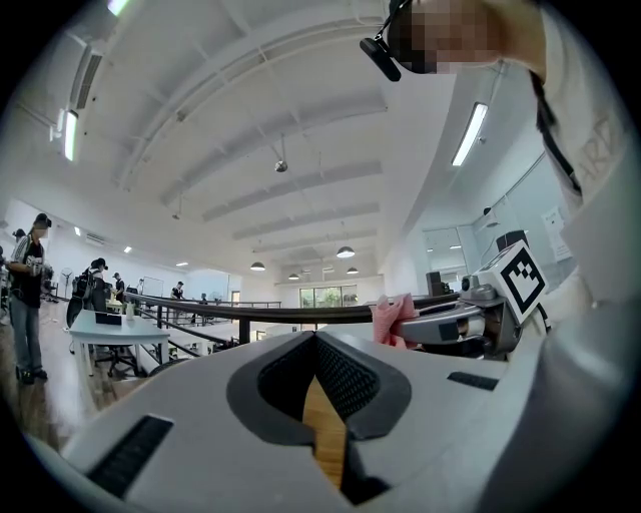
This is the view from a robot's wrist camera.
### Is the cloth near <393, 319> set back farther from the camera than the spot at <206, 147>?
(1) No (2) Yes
1

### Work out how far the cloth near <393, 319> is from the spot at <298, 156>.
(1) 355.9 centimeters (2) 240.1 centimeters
1

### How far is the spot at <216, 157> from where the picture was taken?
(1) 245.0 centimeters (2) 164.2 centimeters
1

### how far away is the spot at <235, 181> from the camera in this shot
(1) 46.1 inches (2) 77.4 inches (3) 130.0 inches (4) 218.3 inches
3

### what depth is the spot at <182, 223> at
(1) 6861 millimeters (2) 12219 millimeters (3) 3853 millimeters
3

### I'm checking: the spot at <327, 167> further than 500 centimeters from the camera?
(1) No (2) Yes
1

